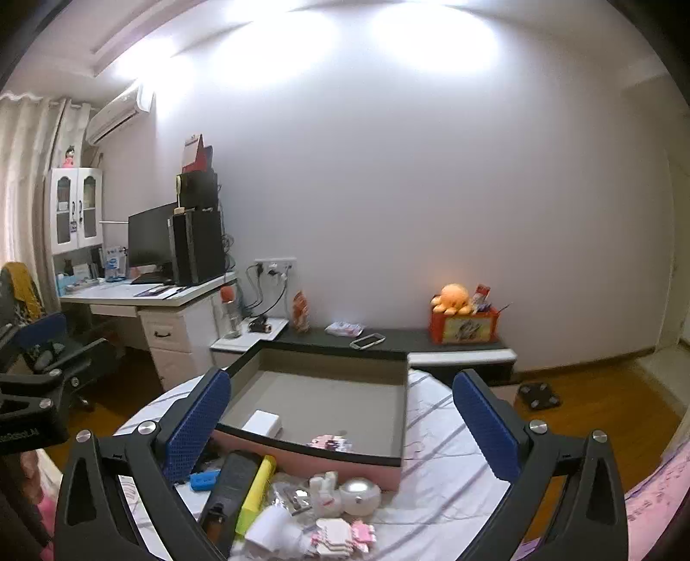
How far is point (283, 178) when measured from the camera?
1.287 metres

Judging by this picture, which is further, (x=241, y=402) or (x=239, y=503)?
(x=241, y=402)

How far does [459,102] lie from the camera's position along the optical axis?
1044 mm

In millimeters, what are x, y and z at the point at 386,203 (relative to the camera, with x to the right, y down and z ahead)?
(231, -460, 1260)

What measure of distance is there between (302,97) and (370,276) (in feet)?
3.520

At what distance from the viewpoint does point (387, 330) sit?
1.394 meters

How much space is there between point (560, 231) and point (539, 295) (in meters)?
0.412

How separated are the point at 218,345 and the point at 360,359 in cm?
98.7

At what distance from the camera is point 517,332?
1.337 metres

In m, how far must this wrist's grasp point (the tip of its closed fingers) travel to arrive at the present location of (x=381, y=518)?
0.198

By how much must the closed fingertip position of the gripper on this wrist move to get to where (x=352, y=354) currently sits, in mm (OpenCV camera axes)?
(21, 65, 323)

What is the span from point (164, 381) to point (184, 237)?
0.741 metres

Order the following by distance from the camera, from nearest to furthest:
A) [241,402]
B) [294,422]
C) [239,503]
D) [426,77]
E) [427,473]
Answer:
[239,503] → [427,473] → [294,422] → [241,402] → [426,77]

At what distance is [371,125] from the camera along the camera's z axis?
3.790 ft

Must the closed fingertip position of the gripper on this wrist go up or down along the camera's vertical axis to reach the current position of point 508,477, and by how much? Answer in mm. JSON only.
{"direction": "down", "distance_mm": 19}

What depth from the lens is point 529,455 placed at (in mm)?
50

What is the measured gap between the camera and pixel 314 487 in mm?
203

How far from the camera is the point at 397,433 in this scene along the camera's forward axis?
1.024 ft

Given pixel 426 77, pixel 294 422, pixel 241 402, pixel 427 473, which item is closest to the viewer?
pixel 427 473

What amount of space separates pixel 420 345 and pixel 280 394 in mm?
929

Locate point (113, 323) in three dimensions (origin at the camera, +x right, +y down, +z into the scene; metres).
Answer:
(-2.049, 0.254, 1.751)

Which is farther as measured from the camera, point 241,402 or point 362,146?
point 362,146

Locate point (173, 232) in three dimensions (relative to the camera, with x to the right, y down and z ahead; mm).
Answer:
(-809, -307, 1083)

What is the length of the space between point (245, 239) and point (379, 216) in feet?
2.436

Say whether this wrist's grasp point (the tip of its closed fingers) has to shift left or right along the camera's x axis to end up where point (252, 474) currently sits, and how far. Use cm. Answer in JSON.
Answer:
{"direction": "left", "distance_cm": 9.5}

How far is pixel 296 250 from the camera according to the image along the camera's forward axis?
1385mm

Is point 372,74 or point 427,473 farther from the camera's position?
point 372,74
